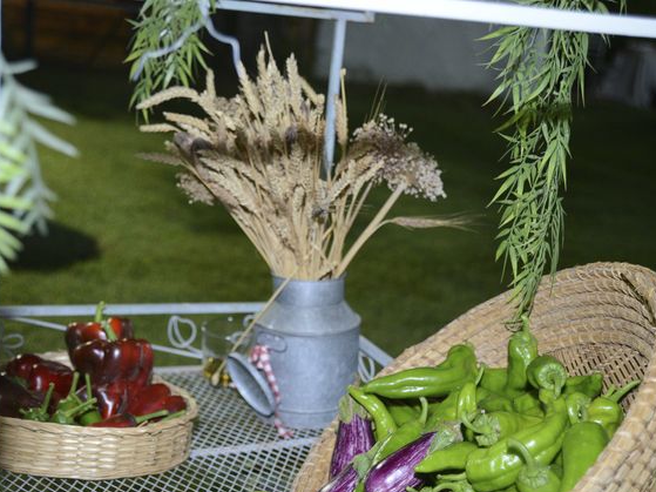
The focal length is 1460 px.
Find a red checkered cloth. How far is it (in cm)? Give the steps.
Location: (270, 377)
Opposite edges: (257, 344), (286, 437)
Span in the image = √((286 - 257)² + (437 - 344)²) = 97 px
Physical span ≈ 13.9 cm
Distance from the camera = focal length · physical span / span in the image = 1460 · 13.9 / 97 = 209.2 cm
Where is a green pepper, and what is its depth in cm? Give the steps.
Location: (428, 377)
Opposite edges: (365, 392), (475, 363)
Span in the image = √((475 - 365)² + (392 - 363)²) = 114 px
Physical span ≈ 14.0 cm
Distance from the camera = focal length · physical span / span in the image = 1460 · 14.0 / 114 = 179.3 cm
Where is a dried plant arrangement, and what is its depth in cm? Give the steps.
Location: (289, 163)
Opposite edges: (139, 107), (455, 224)
Span in the image = √((455 - 139)² + (224 - 107)²) = 337 px
Physical span ≈ 46.3 cm
Distance from the camera = focal length · physical span / span in the image = 1460 · 46.3 / 337 = 200.6 cm
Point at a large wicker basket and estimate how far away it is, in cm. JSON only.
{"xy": [582, 341], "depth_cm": 182.1}
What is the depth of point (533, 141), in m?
1.749
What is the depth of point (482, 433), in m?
1.584
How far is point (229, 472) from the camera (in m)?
1.918
